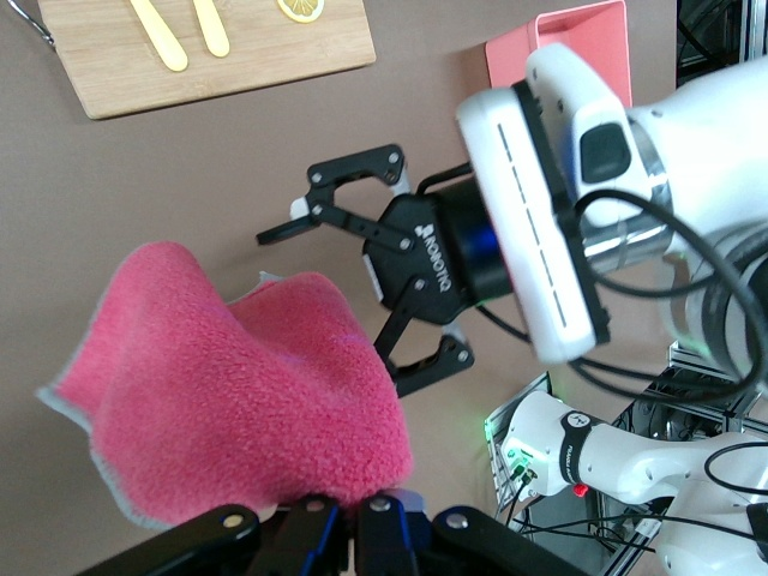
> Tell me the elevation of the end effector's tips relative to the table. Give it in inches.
16.1
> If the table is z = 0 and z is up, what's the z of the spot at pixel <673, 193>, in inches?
16.9
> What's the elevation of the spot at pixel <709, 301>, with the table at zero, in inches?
17.4
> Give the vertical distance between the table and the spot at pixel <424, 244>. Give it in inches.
13.2
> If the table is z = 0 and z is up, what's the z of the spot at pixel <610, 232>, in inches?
16.3
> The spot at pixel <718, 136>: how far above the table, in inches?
17.4
